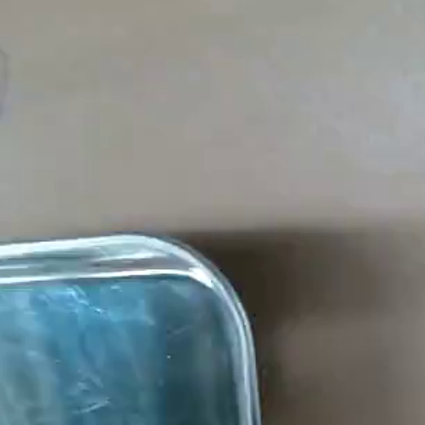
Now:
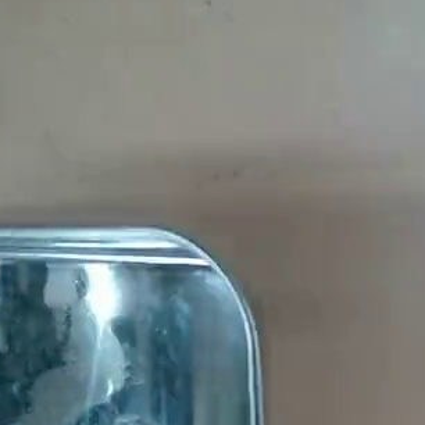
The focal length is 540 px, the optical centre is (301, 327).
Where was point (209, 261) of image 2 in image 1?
moved
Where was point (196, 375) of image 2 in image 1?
moved
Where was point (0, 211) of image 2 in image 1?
out of view
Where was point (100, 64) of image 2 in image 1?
out of view
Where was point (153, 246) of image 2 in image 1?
moved
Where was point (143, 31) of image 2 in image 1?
out of view
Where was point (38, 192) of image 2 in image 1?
out of view
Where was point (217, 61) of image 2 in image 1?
out of view
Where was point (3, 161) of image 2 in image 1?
out of view
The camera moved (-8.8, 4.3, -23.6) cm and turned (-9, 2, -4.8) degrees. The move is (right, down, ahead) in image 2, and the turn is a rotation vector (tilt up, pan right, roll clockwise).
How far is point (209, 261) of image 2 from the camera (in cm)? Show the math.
In image 1: it moved, so can't triangulate
Estimated depth ~ 11.7 cm
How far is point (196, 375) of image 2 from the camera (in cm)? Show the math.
In image 1: it moved, so can't triangulate
Estimated depth ~ 14.0 cm
